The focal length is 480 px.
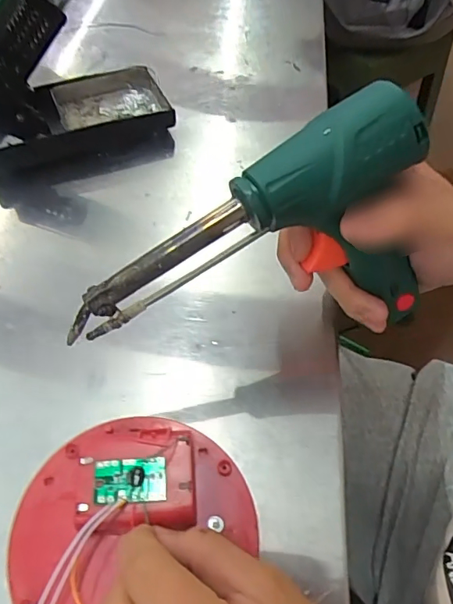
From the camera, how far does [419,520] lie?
0.391 metres

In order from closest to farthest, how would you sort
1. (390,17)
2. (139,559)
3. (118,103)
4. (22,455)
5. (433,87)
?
(139,559), (22,455), (118,103), (390,17), (433,87)

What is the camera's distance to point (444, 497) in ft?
1.257

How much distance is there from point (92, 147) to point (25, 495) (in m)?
0.287

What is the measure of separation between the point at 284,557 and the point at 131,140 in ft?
1.460

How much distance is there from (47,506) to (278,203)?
0.633 feet

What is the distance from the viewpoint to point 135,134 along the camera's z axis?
1.375 feet

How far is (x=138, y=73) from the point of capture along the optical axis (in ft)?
1.487

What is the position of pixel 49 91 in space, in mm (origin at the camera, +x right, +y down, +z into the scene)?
(-157, -186, 426)

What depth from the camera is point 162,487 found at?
237 mm

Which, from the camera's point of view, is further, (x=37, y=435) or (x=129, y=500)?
(x=37, y=435)

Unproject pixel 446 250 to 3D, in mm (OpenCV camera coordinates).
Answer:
(111, -26, 250)

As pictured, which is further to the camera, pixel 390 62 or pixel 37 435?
pixel 390 62

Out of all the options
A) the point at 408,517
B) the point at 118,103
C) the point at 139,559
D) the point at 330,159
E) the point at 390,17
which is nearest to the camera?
the point at 139,559

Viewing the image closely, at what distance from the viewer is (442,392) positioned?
0.448 metres

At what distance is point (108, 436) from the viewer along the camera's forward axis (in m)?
0.256

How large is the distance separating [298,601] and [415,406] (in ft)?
0.872

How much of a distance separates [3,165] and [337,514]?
0.467 m

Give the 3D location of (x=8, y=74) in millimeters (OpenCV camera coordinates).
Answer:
(-174, -182, 384)

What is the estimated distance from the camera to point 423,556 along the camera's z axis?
371 millimetres

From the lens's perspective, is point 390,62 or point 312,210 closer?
point 312,210

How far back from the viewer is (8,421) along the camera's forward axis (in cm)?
27.5

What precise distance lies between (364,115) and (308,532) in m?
0.442
